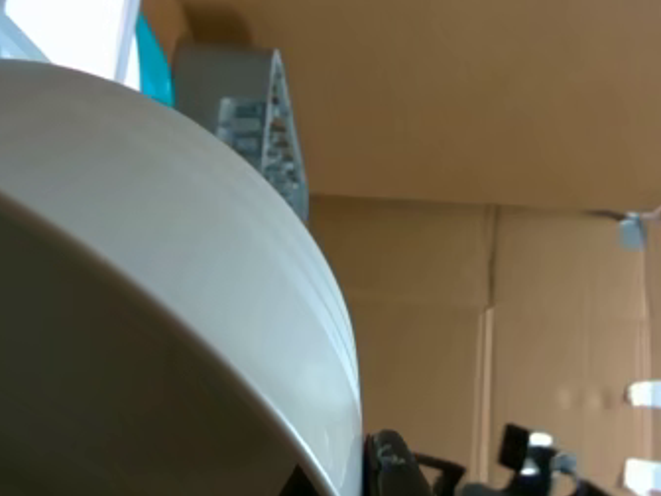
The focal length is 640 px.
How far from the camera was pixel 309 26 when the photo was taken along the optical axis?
697mm

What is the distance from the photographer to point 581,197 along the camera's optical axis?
113.2cm

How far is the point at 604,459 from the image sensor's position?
1137mm

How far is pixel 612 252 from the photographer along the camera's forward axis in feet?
3.99

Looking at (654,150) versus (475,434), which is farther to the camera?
(475,434)

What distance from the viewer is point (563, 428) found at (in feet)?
3.78

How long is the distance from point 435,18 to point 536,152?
14.64 inches

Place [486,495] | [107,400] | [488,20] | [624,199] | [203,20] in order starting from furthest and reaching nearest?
[624,199], [203,20], [488,20], [486,495], [107,400]

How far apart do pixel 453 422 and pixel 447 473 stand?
53.5 cm

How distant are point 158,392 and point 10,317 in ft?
0.10

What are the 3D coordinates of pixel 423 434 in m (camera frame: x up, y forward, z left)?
(-0.335, 1.154, -0.169)

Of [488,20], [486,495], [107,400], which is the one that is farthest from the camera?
[488,20]

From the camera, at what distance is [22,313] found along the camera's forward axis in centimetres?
12.5

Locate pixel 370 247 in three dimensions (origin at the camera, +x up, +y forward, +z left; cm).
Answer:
(0.2, 123.3, -7.9)

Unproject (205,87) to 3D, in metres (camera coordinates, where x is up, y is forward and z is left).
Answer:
(0.165, 0.660, 0.128)

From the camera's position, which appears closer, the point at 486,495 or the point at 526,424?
the point at 486,495

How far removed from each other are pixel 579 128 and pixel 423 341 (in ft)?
1.62

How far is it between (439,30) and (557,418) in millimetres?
780

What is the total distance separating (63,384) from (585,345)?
3.891ft

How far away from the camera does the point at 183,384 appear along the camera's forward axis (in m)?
0.13

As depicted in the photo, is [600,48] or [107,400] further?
[600,48]

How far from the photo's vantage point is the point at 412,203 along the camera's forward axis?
1.25 m

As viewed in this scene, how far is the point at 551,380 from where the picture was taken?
1.17 metres
